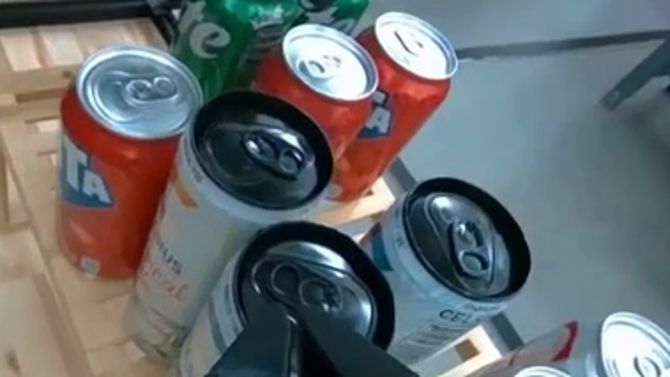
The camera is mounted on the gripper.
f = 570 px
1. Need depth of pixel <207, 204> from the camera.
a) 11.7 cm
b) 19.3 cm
b) 19.3 cm
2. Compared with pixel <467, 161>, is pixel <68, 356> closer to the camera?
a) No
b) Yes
b) Yes
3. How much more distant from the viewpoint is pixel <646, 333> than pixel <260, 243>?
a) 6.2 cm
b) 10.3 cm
b) 10.3 cm
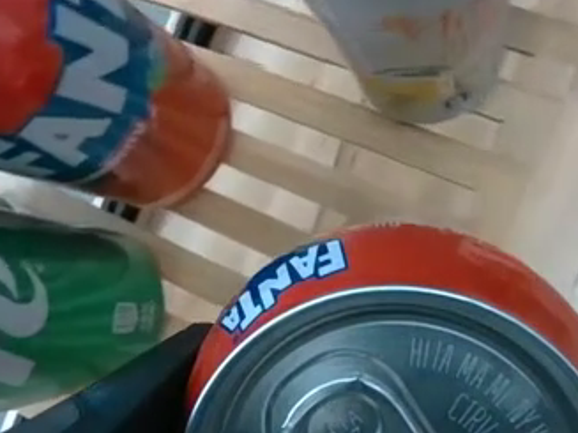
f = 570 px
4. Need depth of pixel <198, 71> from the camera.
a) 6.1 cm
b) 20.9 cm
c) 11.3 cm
b) 20.9 cm
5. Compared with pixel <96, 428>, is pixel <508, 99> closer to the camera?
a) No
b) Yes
a) No
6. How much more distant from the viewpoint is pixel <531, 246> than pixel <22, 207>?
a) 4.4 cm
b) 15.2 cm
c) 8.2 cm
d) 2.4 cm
c) 8.2 cm
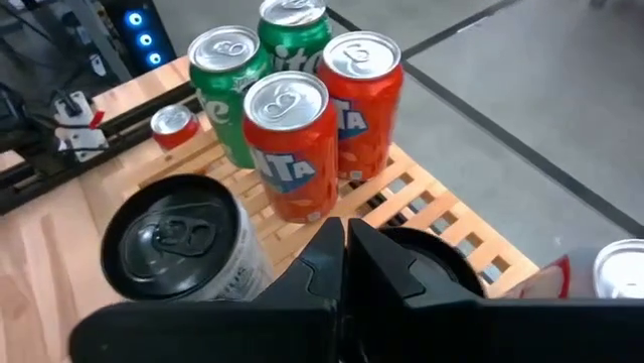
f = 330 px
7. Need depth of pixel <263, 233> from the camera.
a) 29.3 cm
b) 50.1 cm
a) 29.3 cm
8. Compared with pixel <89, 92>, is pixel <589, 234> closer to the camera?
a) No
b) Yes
b) Yes
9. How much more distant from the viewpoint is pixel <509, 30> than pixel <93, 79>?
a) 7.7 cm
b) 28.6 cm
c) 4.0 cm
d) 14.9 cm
b) 28.6 cm
